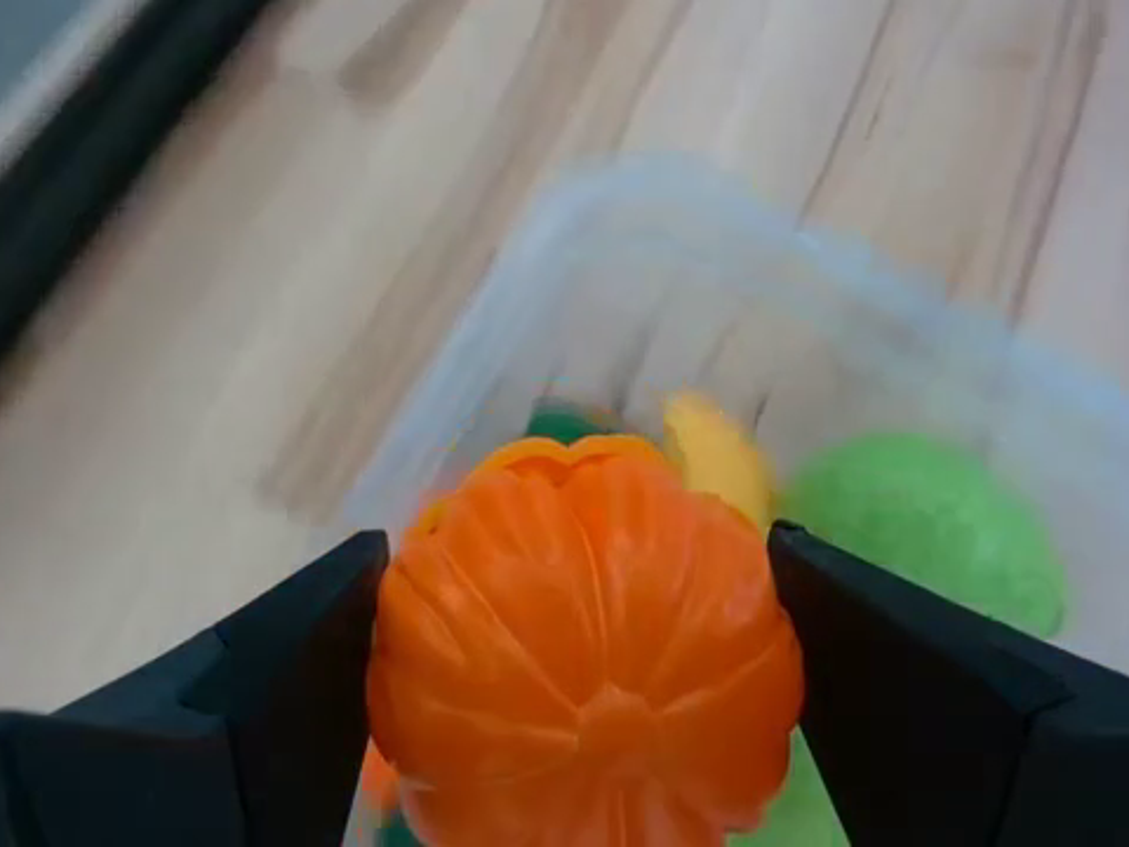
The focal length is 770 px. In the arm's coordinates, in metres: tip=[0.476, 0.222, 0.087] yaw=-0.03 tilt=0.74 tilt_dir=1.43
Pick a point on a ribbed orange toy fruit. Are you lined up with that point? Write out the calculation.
Ribbed orange toy fruit: pixel (591, 648)
Going straight down, the gripper lands at: (571, 564)
Offset right in the picture ≈ -0.005 m (measured parallel to the ground, though from here the point appears right of the landing spot)
Offset up in the picture ≈ -0.015 m
Picture right, in the arm's axes = (cos(yaw), sin(yaw)) = (cos(-0.03), sin(-0.03)) = (1.000, -0.030)
Picture up, in the arm's axes = (-sin(yaw), cos(yaw)) = (0.030, 1.000)
Move = offset right × picture right + offset up × picture up = -0.005 × (1.000, -0.030) + (-0.015) × (0.030, 1.000) = (-0.005, -0.015) m
Target = tip + move = (0.476, 0.222) + (-0.005, -0.015) = (0.471, 0.207) m
Distance to move = √((-0.005)² + (-0.015)²) = 0.016 m
Lined up (within 0.02 m)? 0.016 < 0.02, so yes
